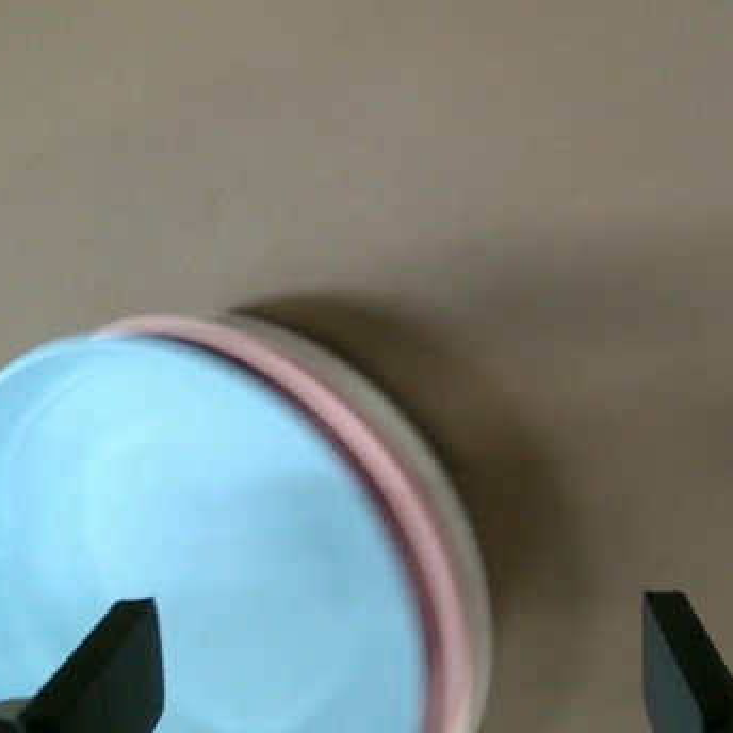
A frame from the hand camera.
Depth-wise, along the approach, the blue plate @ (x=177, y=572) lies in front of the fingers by 0.121 m.
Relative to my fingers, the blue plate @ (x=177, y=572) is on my left.
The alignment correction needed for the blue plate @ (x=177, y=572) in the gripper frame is 0.086 m to the left and 0.047 m down.
